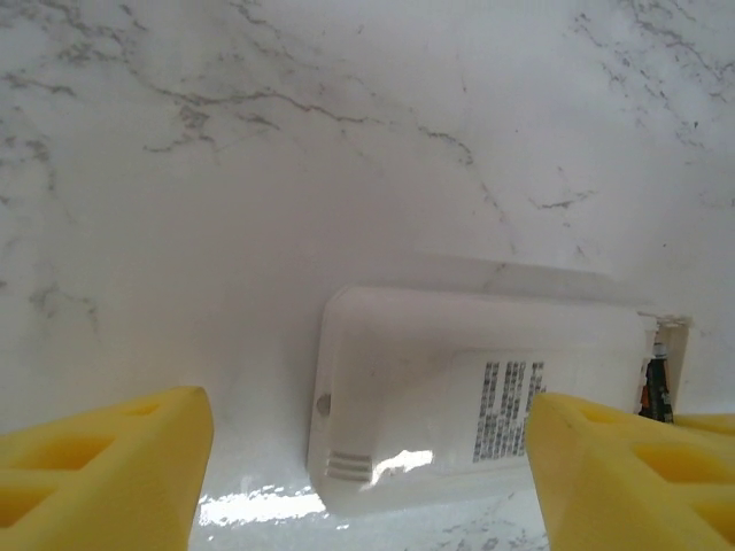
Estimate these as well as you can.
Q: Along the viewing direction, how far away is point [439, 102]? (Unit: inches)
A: 4.6 inches
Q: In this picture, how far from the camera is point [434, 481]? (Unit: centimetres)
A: 10.8 centimetres
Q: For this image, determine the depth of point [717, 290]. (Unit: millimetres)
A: 170 millimetres
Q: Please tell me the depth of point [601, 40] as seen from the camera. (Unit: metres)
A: 0.137 metres
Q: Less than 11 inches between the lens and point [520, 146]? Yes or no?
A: yes
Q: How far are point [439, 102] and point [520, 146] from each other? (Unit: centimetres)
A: 2.9 centimetres
